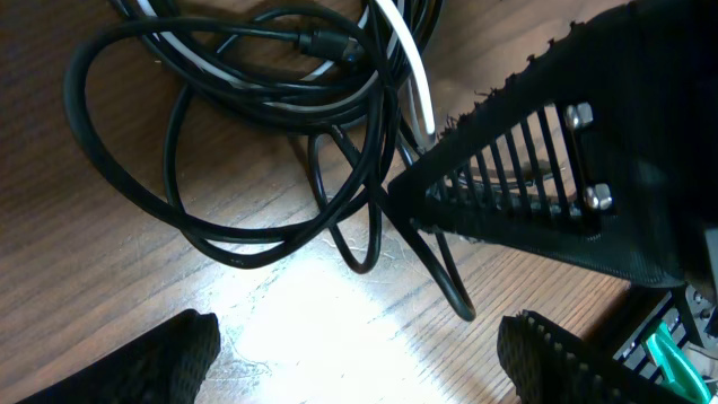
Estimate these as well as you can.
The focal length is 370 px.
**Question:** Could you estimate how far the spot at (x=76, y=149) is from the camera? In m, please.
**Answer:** 0.142 meters

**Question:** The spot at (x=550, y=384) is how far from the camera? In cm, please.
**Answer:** 8.1 centimeters

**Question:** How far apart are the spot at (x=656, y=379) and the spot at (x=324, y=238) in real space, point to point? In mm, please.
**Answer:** 275 millimeters

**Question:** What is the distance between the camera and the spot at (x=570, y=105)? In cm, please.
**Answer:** 8.7 centimeters

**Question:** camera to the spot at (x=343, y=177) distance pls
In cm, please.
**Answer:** 18.5 centimeters

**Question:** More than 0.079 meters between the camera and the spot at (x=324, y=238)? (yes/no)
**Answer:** yes

